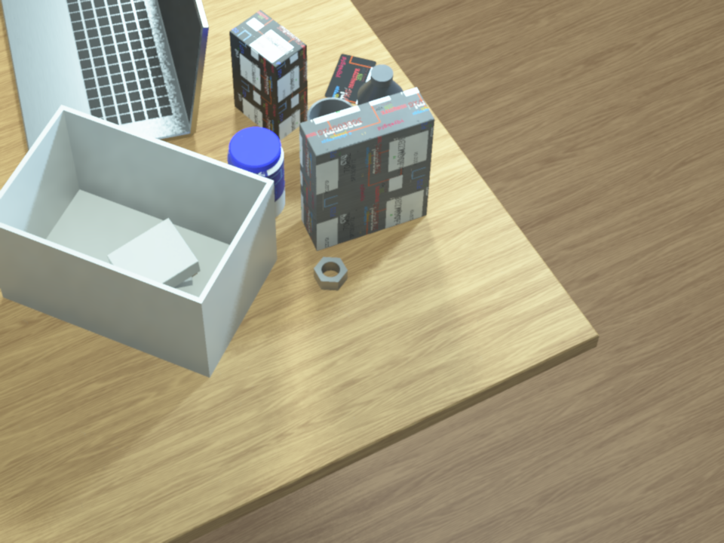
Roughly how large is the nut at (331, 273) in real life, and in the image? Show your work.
Real size ≈ 4.3 cm
Opposite edges: (314, 273), (347, 273)
Size in the image = 347 − 314 = 33 px
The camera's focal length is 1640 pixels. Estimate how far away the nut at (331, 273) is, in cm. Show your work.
Distance = focal length × real size / size in the image = 1640 × 4.3 / 33 = 213.7 cm
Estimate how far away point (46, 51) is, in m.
2.362
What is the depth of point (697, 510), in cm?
300.1
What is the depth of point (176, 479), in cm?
198.8
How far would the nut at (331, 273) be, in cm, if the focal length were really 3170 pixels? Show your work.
Distance = focal length × real size / size in the image = 3170 × 4.3 / 33 = 413.1 cm
